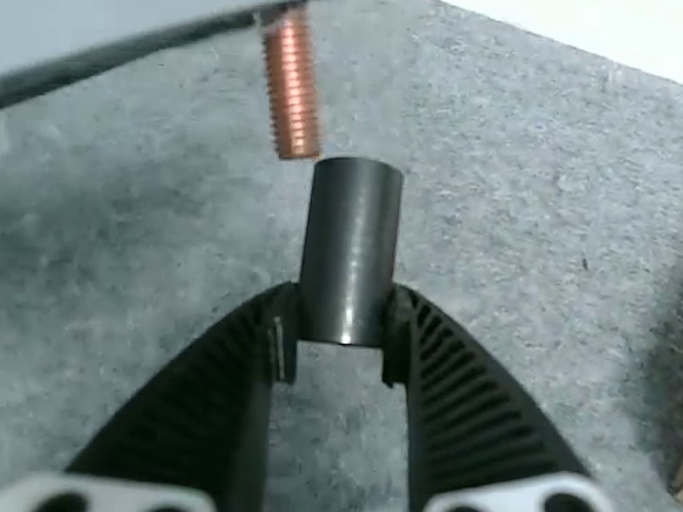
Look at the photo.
the dark sleeve, width
Reply in plain English.
Answer: In reality, the dark sleeve is 20 mm wide.
What's the biggest dimension of the dark sleeve? Reply in plain English.
Answer: A ruler laid along the dark sleeve would read about 39 mm.
